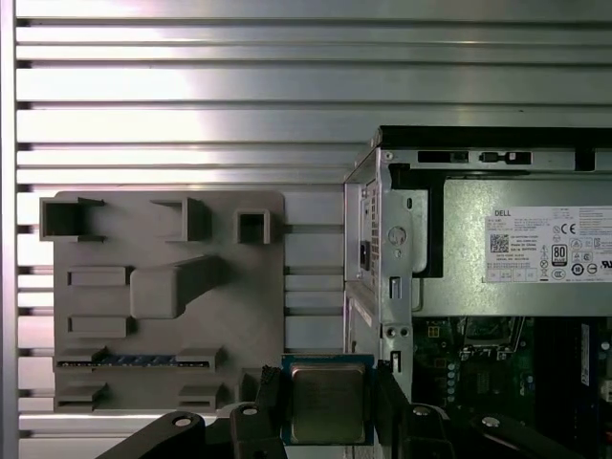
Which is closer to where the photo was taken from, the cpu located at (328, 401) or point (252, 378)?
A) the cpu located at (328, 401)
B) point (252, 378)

A

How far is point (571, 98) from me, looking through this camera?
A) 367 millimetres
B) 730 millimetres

A

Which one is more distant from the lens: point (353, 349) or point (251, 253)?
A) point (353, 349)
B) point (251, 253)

B

